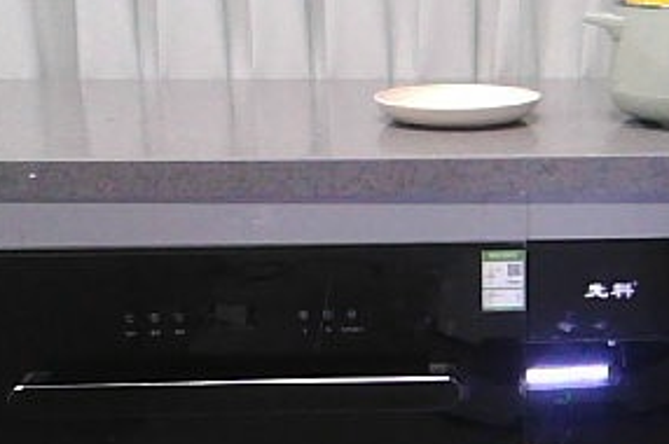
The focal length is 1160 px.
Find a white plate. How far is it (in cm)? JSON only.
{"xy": [410, 111], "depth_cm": 127.0}
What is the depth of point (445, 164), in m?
1.13
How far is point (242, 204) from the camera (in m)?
1.14
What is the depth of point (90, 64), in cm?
172.4
